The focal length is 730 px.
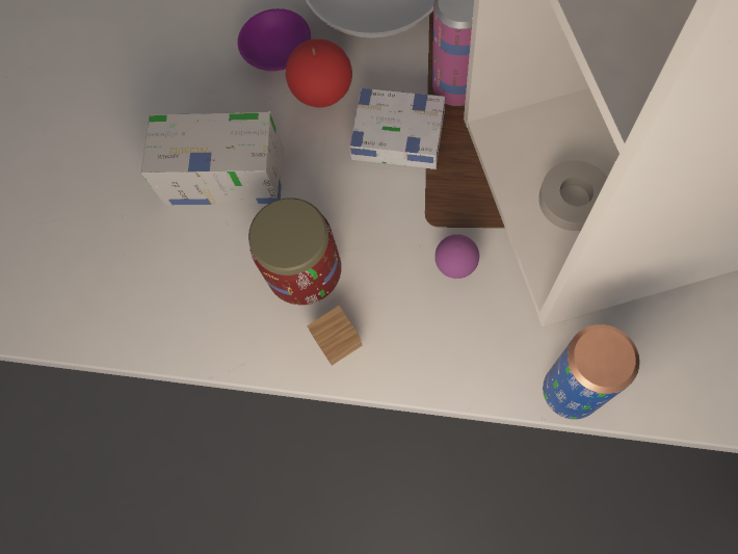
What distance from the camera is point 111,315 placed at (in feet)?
2.39

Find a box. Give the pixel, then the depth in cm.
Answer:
(397,128), 73.9 cm

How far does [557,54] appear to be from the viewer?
0.69 meters

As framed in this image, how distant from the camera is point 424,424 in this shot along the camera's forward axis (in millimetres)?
1502

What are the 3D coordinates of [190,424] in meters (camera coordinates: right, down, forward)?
(-0.376, 0.311, 1.538)

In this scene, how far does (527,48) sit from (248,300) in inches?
14.08

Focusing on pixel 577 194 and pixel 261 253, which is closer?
pixel 261 253

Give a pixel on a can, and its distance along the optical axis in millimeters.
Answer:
(590,371), 540 millimeters

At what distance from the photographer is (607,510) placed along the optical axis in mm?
1421

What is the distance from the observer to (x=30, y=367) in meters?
1.61

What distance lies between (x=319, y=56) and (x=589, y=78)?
38.7cm

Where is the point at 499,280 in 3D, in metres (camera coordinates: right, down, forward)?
(0.127, 0.003, 0.710)

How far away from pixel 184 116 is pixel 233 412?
37.12 inches

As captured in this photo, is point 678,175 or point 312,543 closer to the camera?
point 678,175

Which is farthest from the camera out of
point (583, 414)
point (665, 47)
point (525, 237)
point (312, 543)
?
point (312, 543)

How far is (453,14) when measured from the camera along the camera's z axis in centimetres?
65.4

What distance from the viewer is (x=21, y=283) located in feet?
2.45

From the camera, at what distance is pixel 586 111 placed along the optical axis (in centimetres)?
75.0

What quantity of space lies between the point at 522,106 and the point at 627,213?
0.33 metres

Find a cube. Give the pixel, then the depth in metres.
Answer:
(335, 335), 0.667 metres
